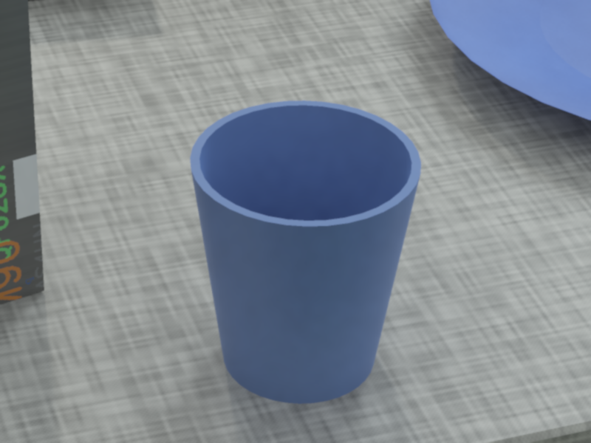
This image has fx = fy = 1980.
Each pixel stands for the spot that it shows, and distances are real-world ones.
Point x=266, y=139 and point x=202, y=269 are 74 millimeters apart.
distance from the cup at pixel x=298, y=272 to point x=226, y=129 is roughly 62 millimeters
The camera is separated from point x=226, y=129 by 644 millimeters.
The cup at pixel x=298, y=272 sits 609 millimeters from the camera.
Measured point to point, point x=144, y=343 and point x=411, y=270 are 104 millimeters apart.
